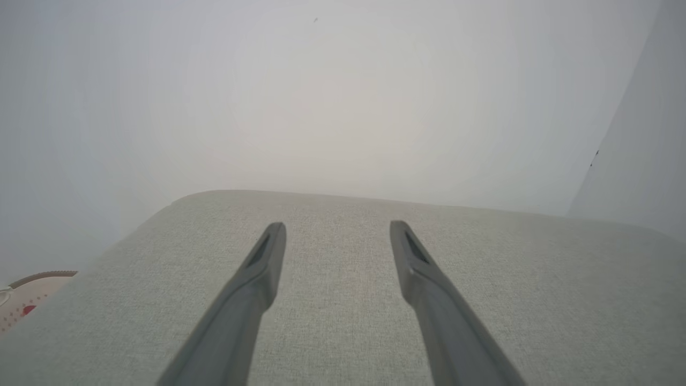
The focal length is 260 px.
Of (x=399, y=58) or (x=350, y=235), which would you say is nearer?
(x=350, y=235)

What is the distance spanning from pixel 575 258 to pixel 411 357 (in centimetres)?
32.2

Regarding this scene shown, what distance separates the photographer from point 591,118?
0.639 meters

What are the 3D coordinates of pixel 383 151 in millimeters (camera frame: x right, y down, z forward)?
(107, -137, 681)

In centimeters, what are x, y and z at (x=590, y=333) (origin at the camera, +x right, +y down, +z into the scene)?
(26.3, 13.6, 26.3)

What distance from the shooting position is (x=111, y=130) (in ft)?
2.125

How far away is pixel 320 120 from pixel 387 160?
20.0 centimetres

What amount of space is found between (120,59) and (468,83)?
810 mm

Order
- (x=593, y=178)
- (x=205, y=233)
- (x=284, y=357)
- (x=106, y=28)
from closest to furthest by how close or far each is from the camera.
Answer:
(x=284, y=357), (x=205, y=233), (x=106, y=28), (x=593, y=178)

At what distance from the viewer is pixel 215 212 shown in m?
0.444

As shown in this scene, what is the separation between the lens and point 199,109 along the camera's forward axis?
63.3 centimetres

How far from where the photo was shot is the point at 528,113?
0.637 meters

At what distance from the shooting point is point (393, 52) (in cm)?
58.0

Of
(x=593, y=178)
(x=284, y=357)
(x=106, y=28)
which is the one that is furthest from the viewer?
(x=593, y=178)

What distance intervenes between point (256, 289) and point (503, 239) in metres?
0.434

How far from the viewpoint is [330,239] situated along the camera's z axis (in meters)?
0.377

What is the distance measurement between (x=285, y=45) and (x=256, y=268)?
0.626m

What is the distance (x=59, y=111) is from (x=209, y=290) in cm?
74.0

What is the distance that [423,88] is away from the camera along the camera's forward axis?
61.5 cm

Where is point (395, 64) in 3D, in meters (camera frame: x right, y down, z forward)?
(0.119, -0.320, 0.591)

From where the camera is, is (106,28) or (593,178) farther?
(593,178)

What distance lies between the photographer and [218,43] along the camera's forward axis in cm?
56.7

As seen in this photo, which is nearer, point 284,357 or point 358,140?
point 284,357
